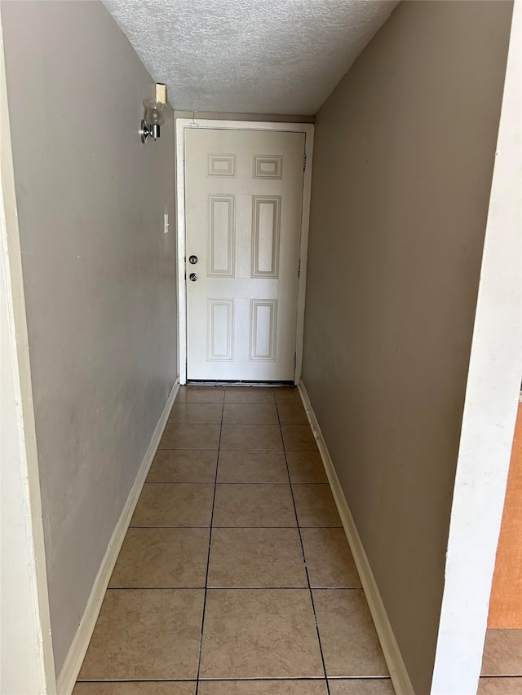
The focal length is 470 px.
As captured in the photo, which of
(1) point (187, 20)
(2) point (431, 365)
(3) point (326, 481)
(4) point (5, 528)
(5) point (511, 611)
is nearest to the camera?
(4) point (5, 528)

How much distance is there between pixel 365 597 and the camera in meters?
1.73

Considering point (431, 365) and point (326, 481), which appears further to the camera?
point (326, 481)

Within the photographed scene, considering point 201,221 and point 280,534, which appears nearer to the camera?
point 280,534

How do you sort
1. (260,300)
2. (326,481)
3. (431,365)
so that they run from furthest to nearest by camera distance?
(260,300), (326,481), (431,365)

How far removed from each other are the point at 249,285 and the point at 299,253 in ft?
1.53

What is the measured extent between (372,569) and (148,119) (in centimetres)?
224

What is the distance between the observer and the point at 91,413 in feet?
5.25

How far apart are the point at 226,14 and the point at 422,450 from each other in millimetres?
1670

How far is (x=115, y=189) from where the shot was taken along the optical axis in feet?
6.13

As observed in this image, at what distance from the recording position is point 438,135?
1245 millimetres

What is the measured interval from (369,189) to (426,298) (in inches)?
31.5

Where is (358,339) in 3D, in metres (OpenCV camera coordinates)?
(0.41, -0.03, 2.01)

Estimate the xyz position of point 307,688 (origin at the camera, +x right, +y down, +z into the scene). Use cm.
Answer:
(13, 100, 138)

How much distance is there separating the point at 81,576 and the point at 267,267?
8.74 ft

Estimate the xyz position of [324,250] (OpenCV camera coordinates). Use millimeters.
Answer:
(392, -601, 2938)

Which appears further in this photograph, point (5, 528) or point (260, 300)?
point (260, 300)

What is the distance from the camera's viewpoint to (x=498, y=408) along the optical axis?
41.5 inches

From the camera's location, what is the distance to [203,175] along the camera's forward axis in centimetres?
352

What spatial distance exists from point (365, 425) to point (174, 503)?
3.32 feet

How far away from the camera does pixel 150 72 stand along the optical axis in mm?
2486

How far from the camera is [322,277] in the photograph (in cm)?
298

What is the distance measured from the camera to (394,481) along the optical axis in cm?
153
